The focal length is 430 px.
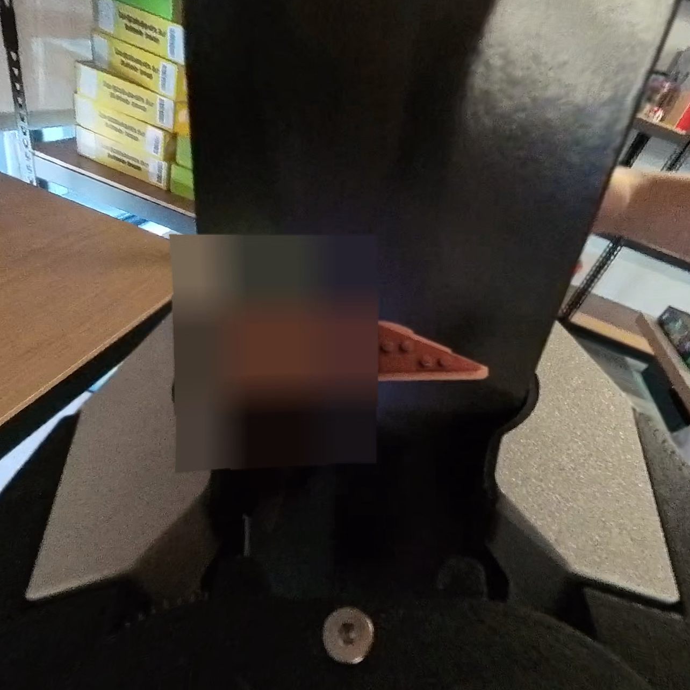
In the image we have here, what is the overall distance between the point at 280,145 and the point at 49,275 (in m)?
0.81

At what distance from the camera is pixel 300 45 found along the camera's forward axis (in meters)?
0.07

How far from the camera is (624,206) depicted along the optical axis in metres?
0.42

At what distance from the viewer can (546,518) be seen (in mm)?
66

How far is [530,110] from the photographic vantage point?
0.07 m

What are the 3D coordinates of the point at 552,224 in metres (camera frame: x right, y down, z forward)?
(0.036, -0.021, 0.072)

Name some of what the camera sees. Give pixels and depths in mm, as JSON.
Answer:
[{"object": "brown studded wedge plate", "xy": [426, 356], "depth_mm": 82}, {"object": "tall black box", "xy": [347, 69], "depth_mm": 66}]

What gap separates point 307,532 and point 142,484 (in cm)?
4.2

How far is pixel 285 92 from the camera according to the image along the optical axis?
0.226 ft

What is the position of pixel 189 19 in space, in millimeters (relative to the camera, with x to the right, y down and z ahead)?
(-24, -50, 66)

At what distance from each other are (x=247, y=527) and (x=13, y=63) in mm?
1281

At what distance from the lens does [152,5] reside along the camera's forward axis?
88.5cm

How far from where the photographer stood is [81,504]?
0.07m

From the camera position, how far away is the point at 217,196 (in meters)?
0.08
